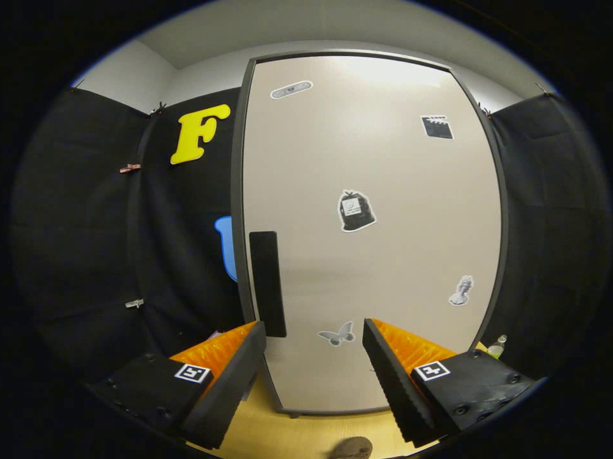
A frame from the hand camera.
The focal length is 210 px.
If I'm looking through this camera, how far away is the black vertical handle at (x=267, y=283)? A rough figure will do. Answer: Around 253 mm.
How much is the distance from the black vertical handle at (x=267, y=283) to the spot at pixel (x=242, y=177)? A rough figure will do. Answer: Around 158 mm.
Which is further into the scene, the spot at pixel (x=215, y=99) or the spot at pixel (x=358, y=194)? Answer: The spot at pixel (x=215, y=99).
Which object lies further away from the lens, the spot at pixel (x=267, y=131) or the spot at pixel (x=212, y=327)? Answer: The spot at pixel (x=212, y=327).
Compared with the spot at pixel (x=242, y=177), is the spot at pixel (x=426, y=172) closer to the camera? True or false? Answer: True.
Give an estimate of the distance between the spot at pixel (x=212, y=327) and the shoe cabinet at (x=373, y=229). A rough figure will do. Answer: Around 816 mm.
At what distance from the camera does the shoe cabinet at (x=373, y=229) appear? A rough figure will do. Answer: Around 230 mm.
How far into the scene is the spot at pixel (x=174, y=323), counting from the camera? A rough figure will do. Answer: Around 674 mm.
